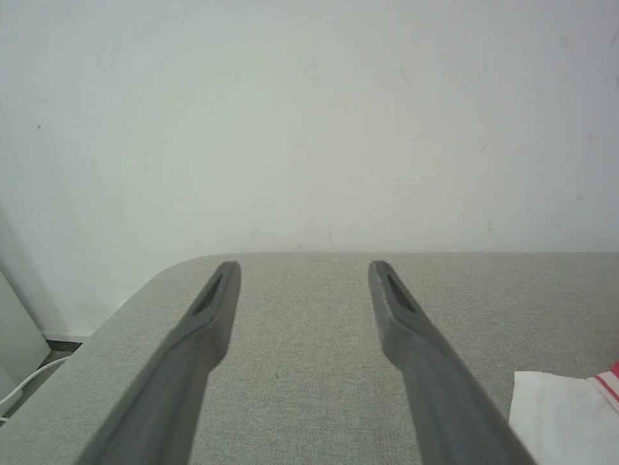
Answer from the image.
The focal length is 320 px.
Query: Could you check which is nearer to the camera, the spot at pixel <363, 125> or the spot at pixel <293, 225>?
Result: The spot at pixel <363, 125>
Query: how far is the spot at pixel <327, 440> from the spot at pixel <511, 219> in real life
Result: 47.3 cm
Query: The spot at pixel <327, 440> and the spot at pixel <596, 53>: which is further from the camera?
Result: The spot at pixel <596, 53>
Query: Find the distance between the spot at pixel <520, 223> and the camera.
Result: 51.5 cm
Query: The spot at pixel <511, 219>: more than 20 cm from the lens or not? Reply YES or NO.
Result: YES
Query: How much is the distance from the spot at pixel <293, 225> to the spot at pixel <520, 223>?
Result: 38.8 cm
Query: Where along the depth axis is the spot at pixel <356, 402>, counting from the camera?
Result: 22.9 cm
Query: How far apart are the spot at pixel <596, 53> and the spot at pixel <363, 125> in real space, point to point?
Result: 32.6 cm
